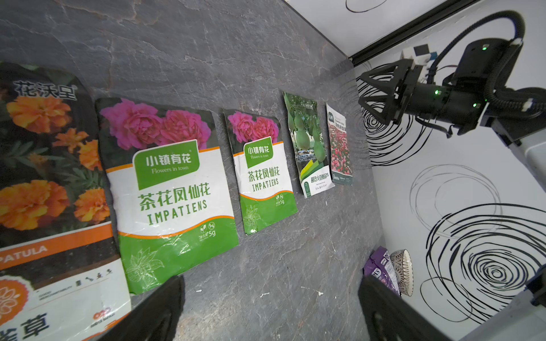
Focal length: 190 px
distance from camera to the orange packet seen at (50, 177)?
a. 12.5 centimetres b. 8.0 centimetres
a
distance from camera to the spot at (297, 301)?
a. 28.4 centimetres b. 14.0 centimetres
a
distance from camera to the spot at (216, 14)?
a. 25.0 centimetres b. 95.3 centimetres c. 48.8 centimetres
a
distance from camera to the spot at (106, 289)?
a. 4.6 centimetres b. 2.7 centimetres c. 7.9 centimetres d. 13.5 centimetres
d
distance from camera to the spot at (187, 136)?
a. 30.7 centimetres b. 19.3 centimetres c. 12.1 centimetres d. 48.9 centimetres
b
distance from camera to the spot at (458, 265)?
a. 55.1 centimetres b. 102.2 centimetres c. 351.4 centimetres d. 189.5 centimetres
a
